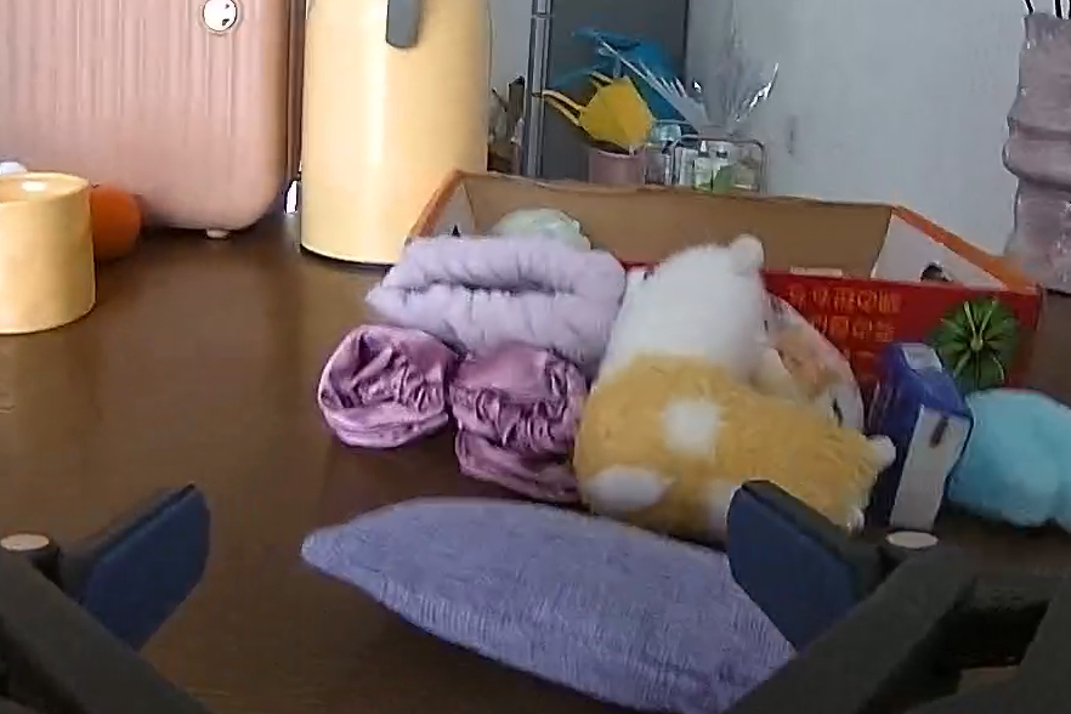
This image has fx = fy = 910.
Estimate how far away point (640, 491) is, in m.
0.282
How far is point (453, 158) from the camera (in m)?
0.644
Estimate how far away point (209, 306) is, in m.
0.540
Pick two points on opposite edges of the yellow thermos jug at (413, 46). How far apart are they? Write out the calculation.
Physical size ~ 13.2 cm
Opposite edges: (306, 43), (489, 49)
Size in the image = sqrt((489 - 306)**2 + (49 - 43)**2) = 183 px
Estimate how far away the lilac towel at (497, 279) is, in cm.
37.2
